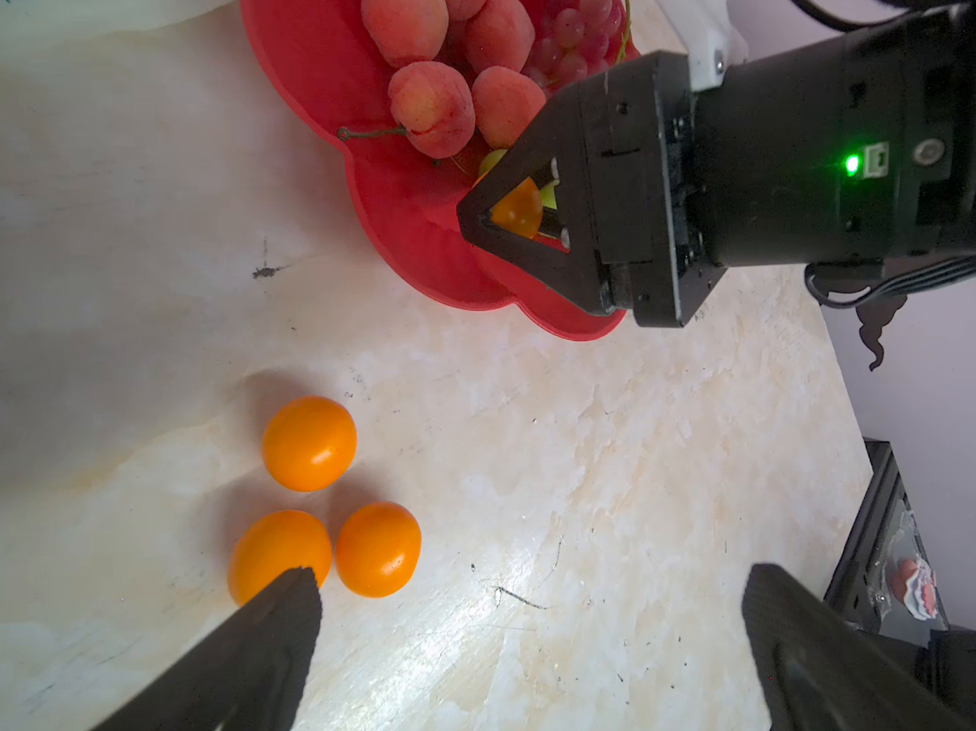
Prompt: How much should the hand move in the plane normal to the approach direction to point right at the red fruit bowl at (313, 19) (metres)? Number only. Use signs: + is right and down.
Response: [-0.086, -0.114]

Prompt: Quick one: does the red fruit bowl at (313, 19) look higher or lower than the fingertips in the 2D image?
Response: higher

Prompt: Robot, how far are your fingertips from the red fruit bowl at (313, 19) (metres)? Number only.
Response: 0.216

